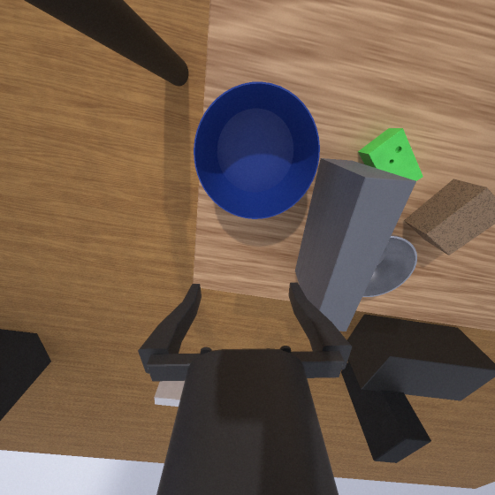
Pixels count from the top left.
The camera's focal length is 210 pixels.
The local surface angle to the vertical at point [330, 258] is 0 deg.
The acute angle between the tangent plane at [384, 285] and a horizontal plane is 76 deg.
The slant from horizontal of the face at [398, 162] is 1 deg.
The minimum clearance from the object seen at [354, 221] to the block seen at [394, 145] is 0.012 metres.
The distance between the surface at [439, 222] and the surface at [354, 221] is 0.199 metres.
